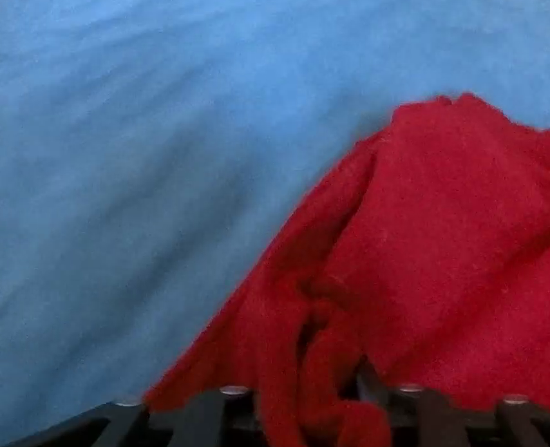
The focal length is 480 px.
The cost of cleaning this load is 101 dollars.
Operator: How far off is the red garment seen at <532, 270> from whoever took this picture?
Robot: 161 mm
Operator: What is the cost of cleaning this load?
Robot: 101 dollars
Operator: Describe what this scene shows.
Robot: A piece of soft red fabric lies over a blue cloth surface. The red fabric is gathered into folds at the bottom, where black gripper parts can be seen along the edge of the photo.
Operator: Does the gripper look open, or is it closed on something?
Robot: Closed on some cloth
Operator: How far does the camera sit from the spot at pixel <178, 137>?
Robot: 302 mm
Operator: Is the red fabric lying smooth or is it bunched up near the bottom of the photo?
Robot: Bunched up
